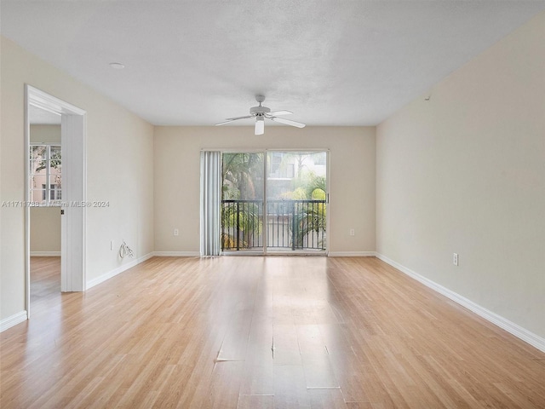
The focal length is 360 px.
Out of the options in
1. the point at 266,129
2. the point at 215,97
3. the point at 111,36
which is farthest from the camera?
the point at 266,129

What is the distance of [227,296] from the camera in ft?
13.1

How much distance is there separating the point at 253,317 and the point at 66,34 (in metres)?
2.91

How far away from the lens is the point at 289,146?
6746mm

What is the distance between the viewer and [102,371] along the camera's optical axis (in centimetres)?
222

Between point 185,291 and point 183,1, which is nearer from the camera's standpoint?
point 183,1

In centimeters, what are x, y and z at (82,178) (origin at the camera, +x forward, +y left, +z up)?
(421, 225, 31)

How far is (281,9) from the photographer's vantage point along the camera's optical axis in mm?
2572

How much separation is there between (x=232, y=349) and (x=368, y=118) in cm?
470

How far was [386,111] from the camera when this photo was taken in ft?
18.3

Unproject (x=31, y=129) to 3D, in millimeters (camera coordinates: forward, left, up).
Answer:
(6574, 4439, 1375)

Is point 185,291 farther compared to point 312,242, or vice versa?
point 312,242

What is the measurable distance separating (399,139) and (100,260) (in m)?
4.64

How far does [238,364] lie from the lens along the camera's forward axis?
2.33 meters

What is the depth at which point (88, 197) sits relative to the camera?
4.34 m

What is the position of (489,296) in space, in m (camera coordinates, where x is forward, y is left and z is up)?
(3.22, -1.96, -0.84)

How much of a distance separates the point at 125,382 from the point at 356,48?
10.3 ft

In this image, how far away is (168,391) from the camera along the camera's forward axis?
200 cm

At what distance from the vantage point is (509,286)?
294 cm

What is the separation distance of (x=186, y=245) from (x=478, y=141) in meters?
5.14

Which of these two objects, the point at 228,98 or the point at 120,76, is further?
the point at 228,98

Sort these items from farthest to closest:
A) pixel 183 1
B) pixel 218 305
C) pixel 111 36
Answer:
pixel 218 305 → pixel 111 36 → pixel 183 1

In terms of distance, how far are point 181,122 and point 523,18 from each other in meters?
5.14
